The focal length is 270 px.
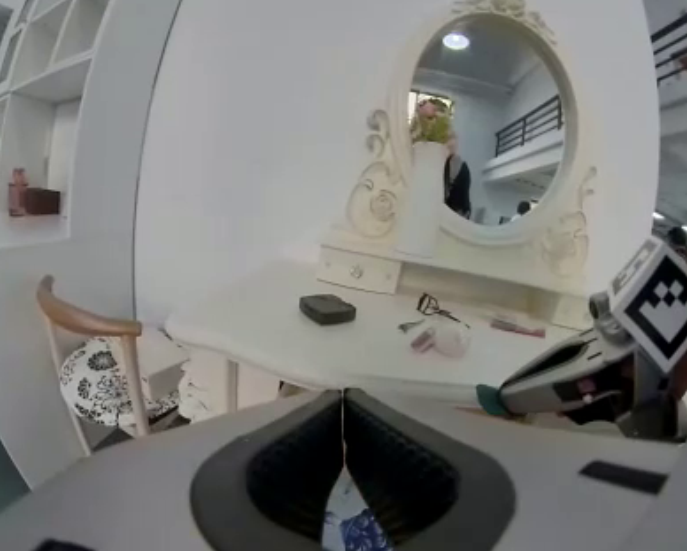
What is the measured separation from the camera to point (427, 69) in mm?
558

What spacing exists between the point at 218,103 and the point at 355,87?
15.30 inches

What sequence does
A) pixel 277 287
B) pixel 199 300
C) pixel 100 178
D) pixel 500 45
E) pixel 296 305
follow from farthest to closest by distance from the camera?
pixel 100 178 > pixel 500 45 > pixel 277 287 > pixel 296 305 > pixel 199 300

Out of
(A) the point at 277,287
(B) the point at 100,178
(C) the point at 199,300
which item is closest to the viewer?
(C) the point at 199,300

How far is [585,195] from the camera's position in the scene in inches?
21.65

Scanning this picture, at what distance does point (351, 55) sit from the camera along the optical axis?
0.557 metres

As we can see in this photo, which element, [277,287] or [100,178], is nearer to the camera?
[277,287]

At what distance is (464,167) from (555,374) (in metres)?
0.584

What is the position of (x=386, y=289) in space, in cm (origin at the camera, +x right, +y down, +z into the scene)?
(9.0, 3.0, 55.0)

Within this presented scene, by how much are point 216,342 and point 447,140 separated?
54.1 centimetres

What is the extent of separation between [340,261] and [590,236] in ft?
2.246

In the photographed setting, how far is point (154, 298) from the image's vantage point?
803 millimetres

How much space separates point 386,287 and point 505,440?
19.06 inches

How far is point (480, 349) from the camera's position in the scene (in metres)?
0.357

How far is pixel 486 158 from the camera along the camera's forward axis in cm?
60.8

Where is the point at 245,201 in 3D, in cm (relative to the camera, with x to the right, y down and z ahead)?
(-26.5, -20.1, 68.1)

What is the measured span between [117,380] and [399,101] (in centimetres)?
97.0

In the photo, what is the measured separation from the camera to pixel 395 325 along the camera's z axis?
0.398 meters

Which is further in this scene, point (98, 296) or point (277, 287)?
point (98, 296)

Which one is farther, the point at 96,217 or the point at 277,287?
the point at 96,217

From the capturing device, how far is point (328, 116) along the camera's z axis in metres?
0.602

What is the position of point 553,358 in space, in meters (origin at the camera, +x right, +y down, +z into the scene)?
(0.191, 0.077, 0.202)

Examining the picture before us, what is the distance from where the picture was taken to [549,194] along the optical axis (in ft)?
1.925
